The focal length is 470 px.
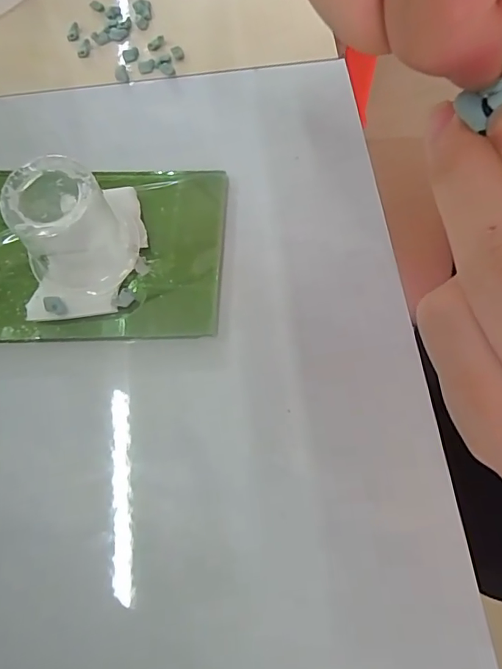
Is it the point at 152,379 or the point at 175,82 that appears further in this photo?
the point at 175,82

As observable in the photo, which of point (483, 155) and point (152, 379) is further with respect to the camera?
point (152, 379)

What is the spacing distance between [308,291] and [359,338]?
23 millimetres

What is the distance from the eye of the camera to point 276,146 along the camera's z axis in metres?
0.176

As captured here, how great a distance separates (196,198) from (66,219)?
0.184 ft

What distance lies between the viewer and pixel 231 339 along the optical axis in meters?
0.157

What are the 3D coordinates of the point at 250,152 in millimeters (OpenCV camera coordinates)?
(0, -72, 177)

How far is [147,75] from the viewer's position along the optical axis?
0.186 m

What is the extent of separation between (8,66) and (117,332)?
0.136 metres

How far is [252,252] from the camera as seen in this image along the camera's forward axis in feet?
0.548

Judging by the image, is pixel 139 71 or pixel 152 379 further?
pixel 139 71

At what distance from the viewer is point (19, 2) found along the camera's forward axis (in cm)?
19.2

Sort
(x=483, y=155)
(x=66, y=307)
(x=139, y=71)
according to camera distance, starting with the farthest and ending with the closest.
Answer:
1. (x=139, y=71)
2. (x=66, y=307)
3. (x=483, y=155)

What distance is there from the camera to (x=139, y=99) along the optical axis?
0.601 ft

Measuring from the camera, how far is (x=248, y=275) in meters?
0.165

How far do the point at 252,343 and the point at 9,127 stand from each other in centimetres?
13.5

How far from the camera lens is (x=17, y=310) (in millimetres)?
154

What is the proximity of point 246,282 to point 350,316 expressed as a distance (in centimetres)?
3.7

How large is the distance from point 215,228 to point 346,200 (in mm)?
50

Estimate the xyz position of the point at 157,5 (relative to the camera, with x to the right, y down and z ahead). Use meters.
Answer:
(-0.042, -0.149, 0.194)

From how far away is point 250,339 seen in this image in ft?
0.517

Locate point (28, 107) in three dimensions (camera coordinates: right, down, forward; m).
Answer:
(-0.093, -0.096, 0.181)

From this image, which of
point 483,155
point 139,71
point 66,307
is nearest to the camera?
point 483,155
